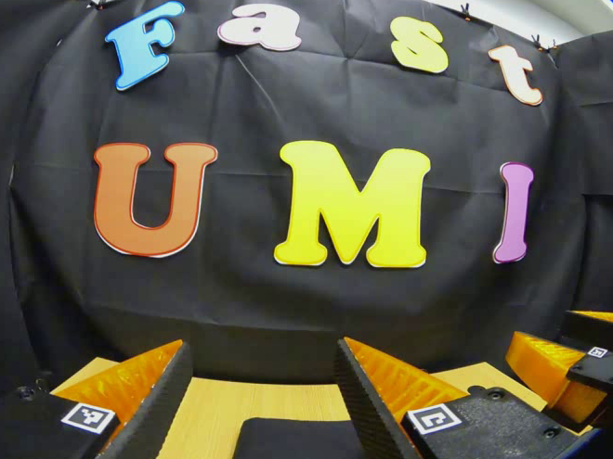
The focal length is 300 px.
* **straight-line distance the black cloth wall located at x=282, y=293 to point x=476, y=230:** 466mm
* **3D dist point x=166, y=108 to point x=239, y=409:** 753mm
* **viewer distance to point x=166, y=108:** 553mm
